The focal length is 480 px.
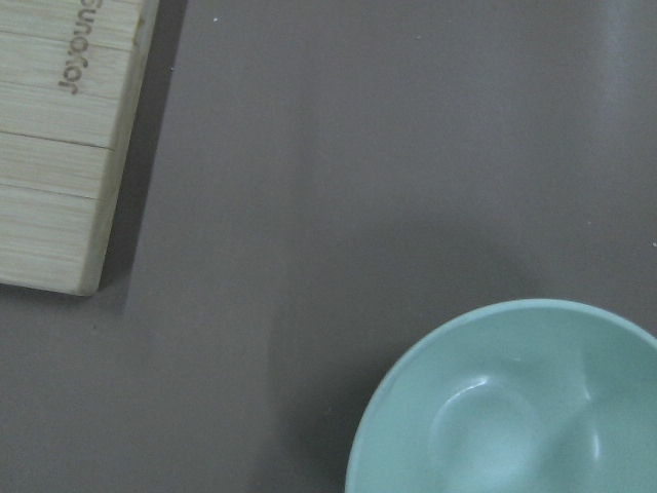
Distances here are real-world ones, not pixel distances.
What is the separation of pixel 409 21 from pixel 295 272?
0.136m

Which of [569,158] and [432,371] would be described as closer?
[432,371]

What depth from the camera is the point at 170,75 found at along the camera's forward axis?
0.227 m

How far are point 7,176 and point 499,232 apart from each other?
221mm

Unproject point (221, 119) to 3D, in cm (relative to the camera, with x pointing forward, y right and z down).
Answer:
(22.6, -5.1, -6.1)

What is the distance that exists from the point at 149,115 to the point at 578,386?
0.745 ft

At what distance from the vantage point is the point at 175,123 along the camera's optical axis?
225 millimetres

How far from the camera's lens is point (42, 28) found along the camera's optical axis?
0.692 ft

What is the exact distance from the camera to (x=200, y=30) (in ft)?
0.755

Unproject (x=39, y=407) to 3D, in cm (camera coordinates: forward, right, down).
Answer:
(20.9, -12.7, 6.9)

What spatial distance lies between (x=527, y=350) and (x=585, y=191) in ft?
0.284

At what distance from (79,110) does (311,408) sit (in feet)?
0.545

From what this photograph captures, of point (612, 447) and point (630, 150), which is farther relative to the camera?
point (630, 150)

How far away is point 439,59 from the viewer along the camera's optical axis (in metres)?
0.234

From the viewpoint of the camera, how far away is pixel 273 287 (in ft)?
0.718

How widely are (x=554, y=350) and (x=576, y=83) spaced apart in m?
0.133

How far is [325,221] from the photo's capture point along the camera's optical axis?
0.223m

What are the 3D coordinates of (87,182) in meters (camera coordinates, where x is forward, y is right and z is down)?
(0.205, -0.103, -0.029)

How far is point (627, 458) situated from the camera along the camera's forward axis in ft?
0.650

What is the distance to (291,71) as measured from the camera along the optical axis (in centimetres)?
23.0

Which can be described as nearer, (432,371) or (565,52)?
(432,371)
